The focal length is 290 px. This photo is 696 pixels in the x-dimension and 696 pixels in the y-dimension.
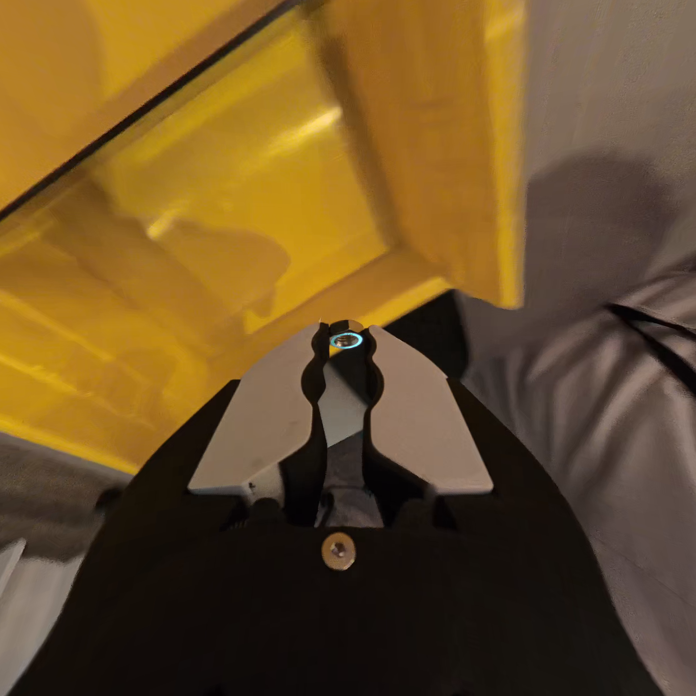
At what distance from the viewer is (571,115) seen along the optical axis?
195 mm

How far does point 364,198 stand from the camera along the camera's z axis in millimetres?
191

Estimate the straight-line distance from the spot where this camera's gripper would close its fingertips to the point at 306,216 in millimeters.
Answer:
92

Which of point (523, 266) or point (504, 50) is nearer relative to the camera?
point (504, 50)

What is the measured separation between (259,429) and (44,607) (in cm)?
261.0

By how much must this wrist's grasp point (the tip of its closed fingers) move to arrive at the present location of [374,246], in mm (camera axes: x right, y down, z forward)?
(20, -66, 71)

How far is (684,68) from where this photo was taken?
0.194 m

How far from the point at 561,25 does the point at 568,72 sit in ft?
0.083

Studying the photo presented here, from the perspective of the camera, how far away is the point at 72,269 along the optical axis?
16.5 centimetres

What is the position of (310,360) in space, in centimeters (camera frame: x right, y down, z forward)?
(-1.3, 0.4, 10.2)

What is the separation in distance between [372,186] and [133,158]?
131 mm

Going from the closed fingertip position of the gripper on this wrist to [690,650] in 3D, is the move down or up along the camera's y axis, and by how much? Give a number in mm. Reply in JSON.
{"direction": "down", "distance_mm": 212}

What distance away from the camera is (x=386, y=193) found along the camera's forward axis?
0.632 feet

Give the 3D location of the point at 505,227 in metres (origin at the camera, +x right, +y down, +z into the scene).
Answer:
(0.064, -0.049, 0.118)

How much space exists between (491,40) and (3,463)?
1.850m

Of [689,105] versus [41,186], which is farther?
[689,105]

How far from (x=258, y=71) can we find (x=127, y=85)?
59 mm

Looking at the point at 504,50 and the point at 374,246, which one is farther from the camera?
the point at 374,246

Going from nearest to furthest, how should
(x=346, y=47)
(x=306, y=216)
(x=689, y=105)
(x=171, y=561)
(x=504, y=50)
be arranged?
(x=171, y=561)
(x=504, y=50)
(x=346, y=47)
(x=306, y=216)
(x=689, y=105)

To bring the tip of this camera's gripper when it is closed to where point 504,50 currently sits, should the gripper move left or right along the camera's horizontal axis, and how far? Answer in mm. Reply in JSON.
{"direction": "right", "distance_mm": 43}

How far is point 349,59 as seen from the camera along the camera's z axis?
14.4 cm

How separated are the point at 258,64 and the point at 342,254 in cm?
10.6

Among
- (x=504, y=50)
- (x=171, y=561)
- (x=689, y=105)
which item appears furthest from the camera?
(x=689, y=105)

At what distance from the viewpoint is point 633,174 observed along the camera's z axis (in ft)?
0.781

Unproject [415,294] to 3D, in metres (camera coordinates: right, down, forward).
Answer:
(0.045, -0.036, 0.194)

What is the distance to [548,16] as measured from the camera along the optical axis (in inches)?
6.21

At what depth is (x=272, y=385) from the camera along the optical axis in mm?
92
